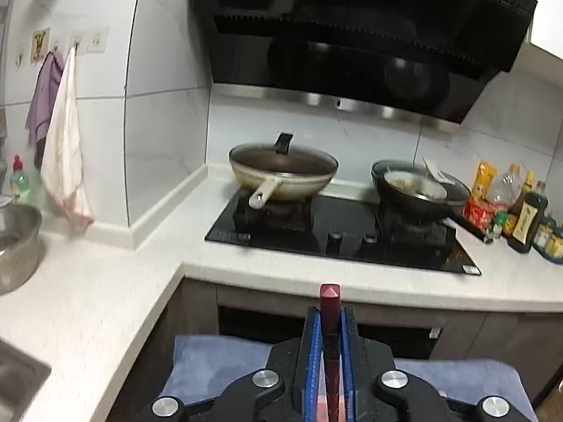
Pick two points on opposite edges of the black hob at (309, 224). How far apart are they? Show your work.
True size ~ 72.0 cm
Edges: (221, 213), (459, 243)
Apparent size = sqrt((459 - 221)**2 + (243 - 213)**2) = 240 px
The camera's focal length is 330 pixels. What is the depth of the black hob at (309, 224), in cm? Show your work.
Distance from the camera = focal length * true size / apparent size = 330 * 72.0 / 240 = 99.0 cm
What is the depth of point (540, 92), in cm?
107.4
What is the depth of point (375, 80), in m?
0.967
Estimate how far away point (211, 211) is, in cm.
94.2
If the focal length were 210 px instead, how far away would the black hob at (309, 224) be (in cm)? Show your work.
Distance from the camera = focal length * true size / apparent size = 210 * 72.0 / 240 = 63.0 cm
